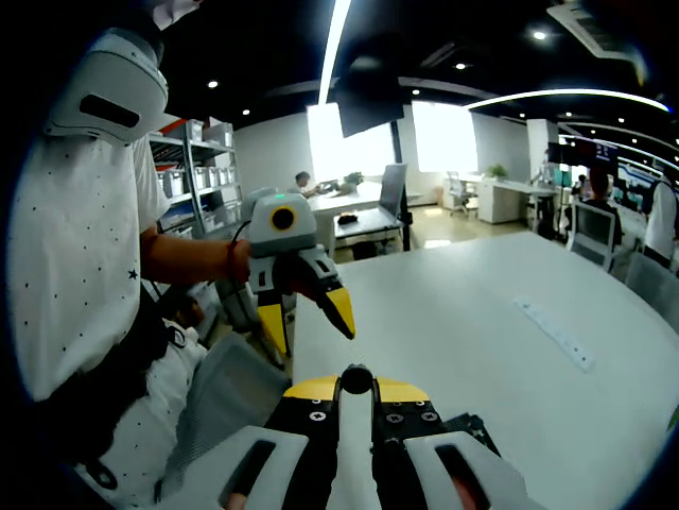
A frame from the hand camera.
What is the distance between the camera and point (x=351, y=177) (m)? 3.18
Distance from point (x=412, y=84) to the small dark held stopper at (x=355, y=376) (m)? 4.68
Could you estimate how far the small dark held stopper at (x=355, y=376) is from the camera (m)? 0.12
Tell me the distance from the viewpoint to point (x=171, y=198). Use m. 1.31
Tell me the distance from the viewpoint to point (x=448, y=107). Use m. 3.80
